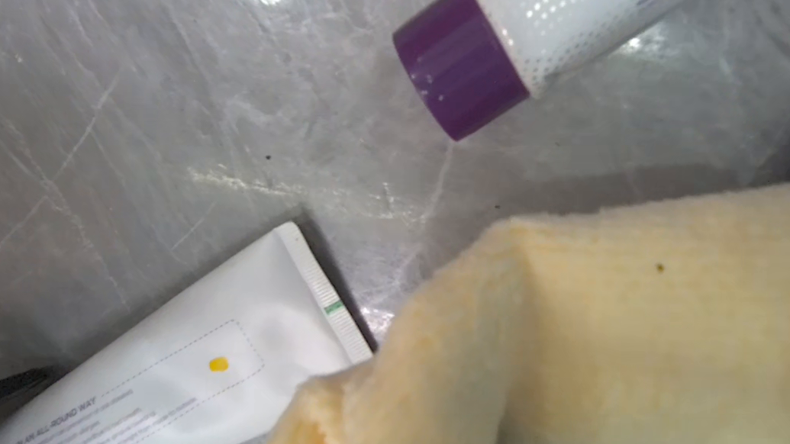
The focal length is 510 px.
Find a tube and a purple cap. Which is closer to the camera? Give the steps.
Tube: pixel (191, 383), depth ≈ 14.7 cm
Purple cap: pixel (451, 52), depth ≈ 10.3 cm
Comparison: 10.3 < 14.7
Answer: purple cap
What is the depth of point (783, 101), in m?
0.118
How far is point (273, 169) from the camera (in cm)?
14.2
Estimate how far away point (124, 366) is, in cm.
14.8
